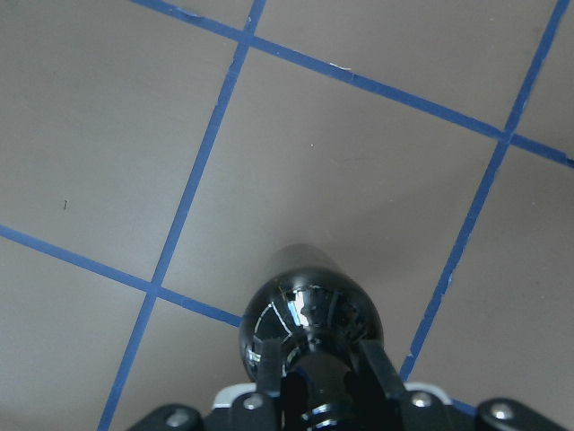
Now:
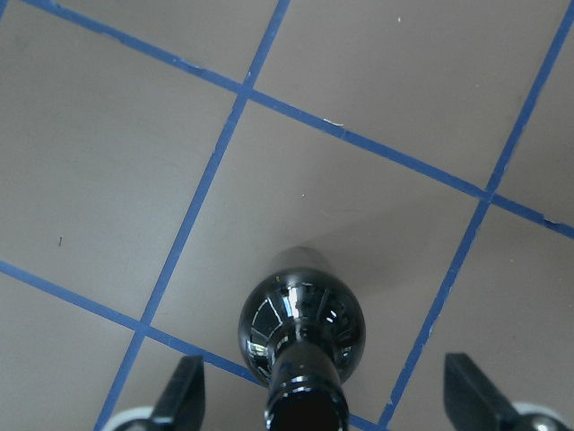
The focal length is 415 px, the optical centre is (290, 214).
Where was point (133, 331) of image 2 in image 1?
[144, 293]
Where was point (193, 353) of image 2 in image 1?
[207, 312]
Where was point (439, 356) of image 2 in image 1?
[460, 305]
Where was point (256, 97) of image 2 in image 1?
[257, 44]
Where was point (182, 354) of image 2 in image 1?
[196, 313]
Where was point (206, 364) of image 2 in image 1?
[220, 323]
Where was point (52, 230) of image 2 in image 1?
[56, 194]
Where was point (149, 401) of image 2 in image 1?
[164, 363]
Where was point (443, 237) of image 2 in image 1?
[460, 182]
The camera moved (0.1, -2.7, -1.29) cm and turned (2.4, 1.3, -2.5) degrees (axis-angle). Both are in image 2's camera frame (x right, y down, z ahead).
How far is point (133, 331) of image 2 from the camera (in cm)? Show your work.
Same point in image 1: (144, 293)
Lens distortion: small
Without the rotation = (144, 293) rotated by (-2.4, -1.3, 2.5) degrees = (128, 305)
Disparity in y = 305 - 331 = -26 px
Pixels from centre = 305 - 214 = 91 px
Depth = (focal length * move down - pixels from centre * move ahead) / disparity = (415 * (-2.7) - 91 * (-1.29)) / (-26) = (-1120.5 - (-117.39)) / (-26) = -1003.11 / (-26) = 38.6 cm
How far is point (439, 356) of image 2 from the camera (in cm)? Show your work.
Same point in image 1: (460, 305)
Lens distortion: small
Without the rotation = (460, 305) rotated by (-2.4, -1.3, 2.5) degrees = (446, 330)
Disparity in y = 330 - 356 = -26 px
Pixels from centre = 330 - 214 = 116 px
Depth = (focal length * move down - pixels from centre * move ahead) / disparity = (415 * (-2.7) - 116 * (-1.29)) / (-26) = (-1120.5 - (-149.64)) / (-26) = -970.86 / (-26) = 37.3 cm
